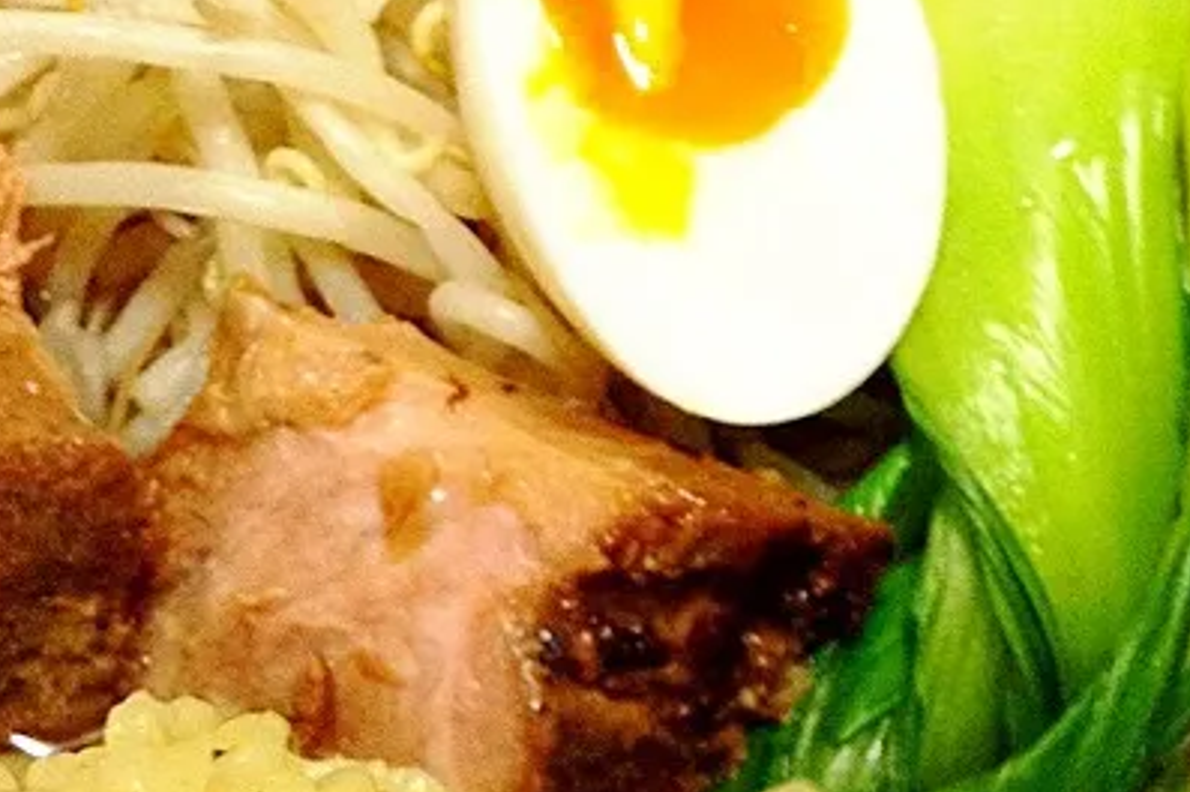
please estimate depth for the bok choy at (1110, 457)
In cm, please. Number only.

28.9

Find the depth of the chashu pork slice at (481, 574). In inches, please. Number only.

11.0

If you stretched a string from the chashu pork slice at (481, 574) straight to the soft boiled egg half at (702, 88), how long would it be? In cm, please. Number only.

4.6

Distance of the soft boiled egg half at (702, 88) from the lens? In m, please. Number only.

0.295

